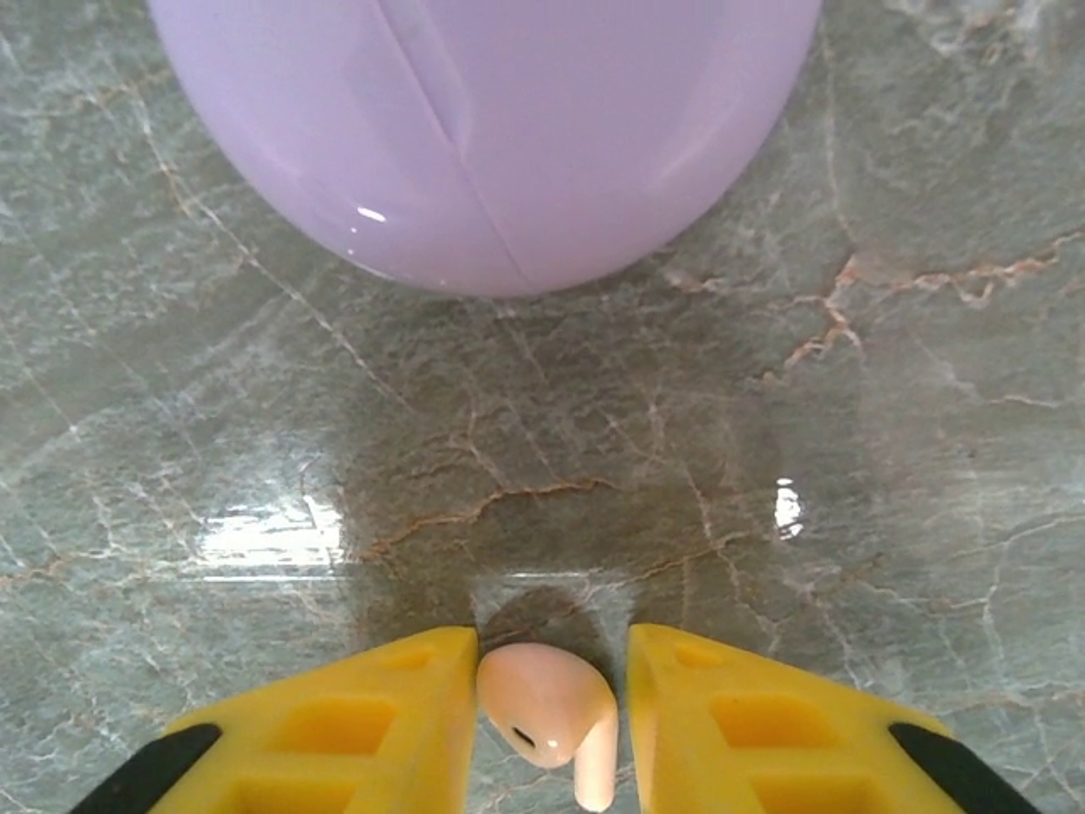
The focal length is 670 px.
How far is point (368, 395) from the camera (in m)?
0.077
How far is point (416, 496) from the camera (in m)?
0.082
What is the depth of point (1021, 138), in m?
0.064
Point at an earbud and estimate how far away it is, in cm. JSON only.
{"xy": [551, 704], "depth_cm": 8.6}
